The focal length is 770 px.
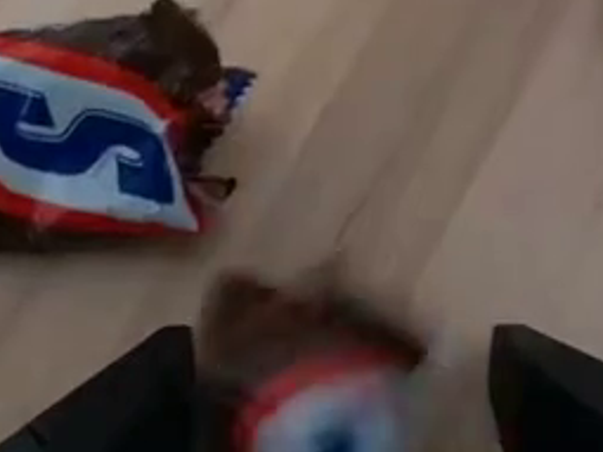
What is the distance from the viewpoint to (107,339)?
4.31 inches

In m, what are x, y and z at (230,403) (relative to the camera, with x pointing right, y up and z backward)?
(-0.009, -0.023, -0.097)

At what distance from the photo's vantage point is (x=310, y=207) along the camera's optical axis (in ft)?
0.387

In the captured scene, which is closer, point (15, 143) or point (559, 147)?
point (15, 143)

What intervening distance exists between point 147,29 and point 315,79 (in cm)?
3.2

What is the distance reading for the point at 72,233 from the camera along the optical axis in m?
0.106

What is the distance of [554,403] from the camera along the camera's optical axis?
87mm

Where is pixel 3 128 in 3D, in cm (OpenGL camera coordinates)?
(-3.9, 1.3, -9.9)

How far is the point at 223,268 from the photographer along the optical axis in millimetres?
114

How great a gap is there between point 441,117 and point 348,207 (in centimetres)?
2.2

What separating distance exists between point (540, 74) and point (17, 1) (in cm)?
8.7

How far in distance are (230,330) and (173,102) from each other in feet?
0.106

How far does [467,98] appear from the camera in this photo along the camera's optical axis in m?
0.125

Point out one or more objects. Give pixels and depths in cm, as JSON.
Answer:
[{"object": "brown candy", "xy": [301, 448], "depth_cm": 9.4}]

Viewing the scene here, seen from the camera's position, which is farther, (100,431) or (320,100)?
(320,100)

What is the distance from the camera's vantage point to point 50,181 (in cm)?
10.1

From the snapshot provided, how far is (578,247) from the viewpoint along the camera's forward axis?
119mm

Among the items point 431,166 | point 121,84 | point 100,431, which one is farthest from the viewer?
point 431,166
